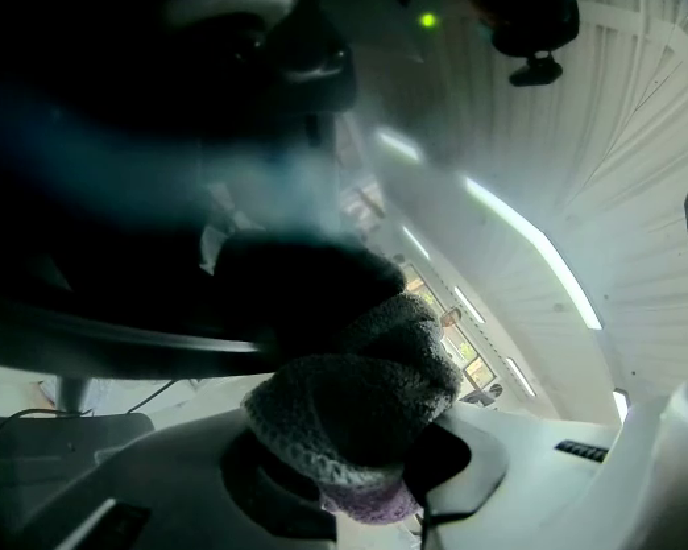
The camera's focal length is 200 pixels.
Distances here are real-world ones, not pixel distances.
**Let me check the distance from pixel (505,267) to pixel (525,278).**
0.4 m.

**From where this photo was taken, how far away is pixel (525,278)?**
2.3 m.

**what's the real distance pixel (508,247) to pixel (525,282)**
0.7 m.

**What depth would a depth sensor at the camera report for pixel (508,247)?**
2.3 m.

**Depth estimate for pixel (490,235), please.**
2.5 m.

